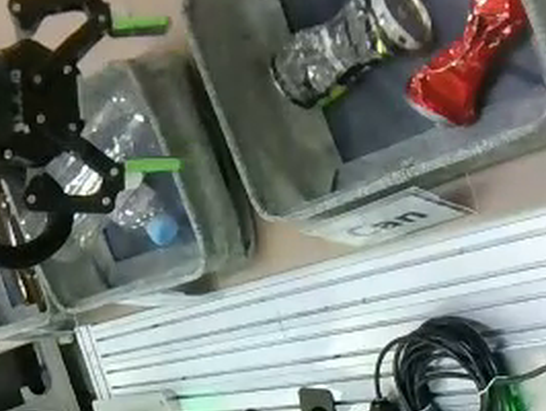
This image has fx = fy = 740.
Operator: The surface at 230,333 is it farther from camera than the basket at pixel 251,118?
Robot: Yes.
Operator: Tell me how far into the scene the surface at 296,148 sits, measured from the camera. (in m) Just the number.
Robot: 0.662
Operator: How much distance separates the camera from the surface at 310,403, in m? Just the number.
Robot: 0.933
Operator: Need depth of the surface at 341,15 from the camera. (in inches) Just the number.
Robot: 23.2
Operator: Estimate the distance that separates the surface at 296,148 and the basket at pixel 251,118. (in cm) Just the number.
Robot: 5.0
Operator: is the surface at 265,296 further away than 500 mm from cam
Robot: Yes.
